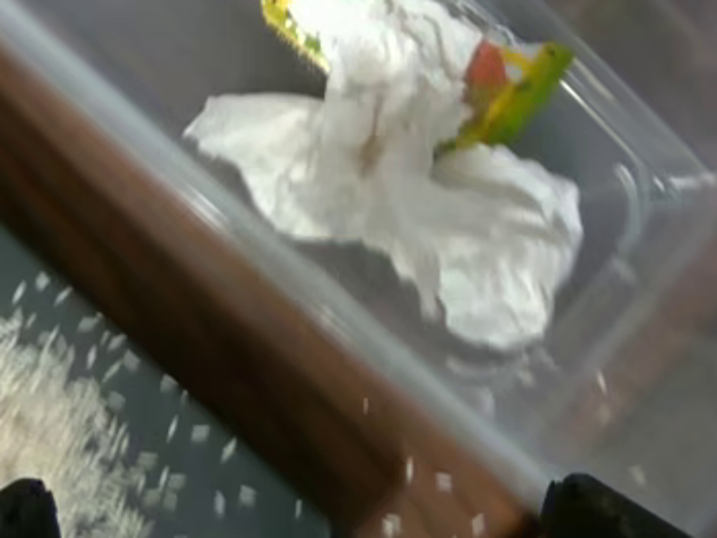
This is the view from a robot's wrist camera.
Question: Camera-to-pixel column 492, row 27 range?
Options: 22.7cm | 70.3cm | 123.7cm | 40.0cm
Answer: 22.7cm

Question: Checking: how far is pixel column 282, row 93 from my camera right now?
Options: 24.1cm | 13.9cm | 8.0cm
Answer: 24.1cm

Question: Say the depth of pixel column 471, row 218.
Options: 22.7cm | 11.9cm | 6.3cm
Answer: 22.7cm

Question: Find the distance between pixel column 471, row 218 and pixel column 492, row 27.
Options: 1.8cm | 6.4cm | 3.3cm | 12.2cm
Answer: 6.4cm

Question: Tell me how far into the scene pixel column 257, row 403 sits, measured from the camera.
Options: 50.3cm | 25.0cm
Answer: 25.0cm

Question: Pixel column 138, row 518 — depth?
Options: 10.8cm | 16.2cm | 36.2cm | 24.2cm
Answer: 24.2cm

